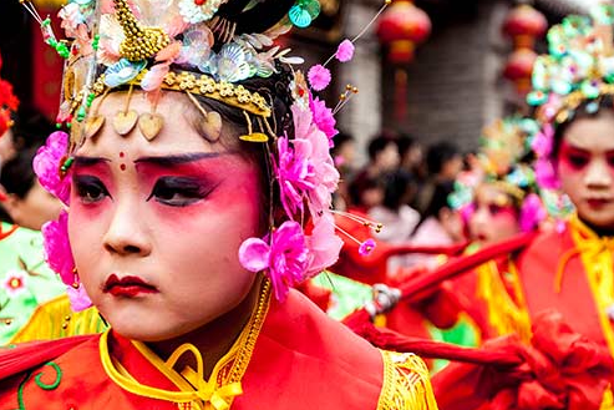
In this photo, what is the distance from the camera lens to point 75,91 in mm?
2089

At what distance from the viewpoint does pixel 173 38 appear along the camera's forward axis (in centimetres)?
198

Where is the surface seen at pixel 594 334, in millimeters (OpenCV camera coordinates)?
(922, 416, 3760)

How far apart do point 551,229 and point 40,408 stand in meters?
2.65

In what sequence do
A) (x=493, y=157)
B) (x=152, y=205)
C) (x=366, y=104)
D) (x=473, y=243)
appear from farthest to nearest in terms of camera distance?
1. (x=366, y=104)
2. (x=493, y=157)
3. (x=473, y=243)
4. (x=152, y=205)

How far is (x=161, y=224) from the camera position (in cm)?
190

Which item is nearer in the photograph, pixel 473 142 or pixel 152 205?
pixel 152 205

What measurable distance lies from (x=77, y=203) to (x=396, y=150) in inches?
312

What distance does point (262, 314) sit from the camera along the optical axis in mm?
2120

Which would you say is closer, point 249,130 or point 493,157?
point 249,130

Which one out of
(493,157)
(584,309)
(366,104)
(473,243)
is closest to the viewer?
(584,309)

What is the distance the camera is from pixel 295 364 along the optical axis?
208 cm

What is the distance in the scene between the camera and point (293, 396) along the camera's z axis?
2.03 m

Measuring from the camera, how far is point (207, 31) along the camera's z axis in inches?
78.5

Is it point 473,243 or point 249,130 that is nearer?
point 249,130

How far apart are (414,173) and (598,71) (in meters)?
5.84

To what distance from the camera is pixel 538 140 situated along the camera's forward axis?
419 centimetres

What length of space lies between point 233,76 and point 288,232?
28 cm

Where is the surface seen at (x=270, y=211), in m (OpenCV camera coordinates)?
(-0.06, 0.01, 2.04)

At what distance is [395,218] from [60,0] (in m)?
2.84

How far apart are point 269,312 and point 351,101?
9036mm

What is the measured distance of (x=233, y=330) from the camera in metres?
2.09

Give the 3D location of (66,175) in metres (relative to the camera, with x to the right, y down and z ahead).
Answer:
(-0.43, -0.05, 2.07)
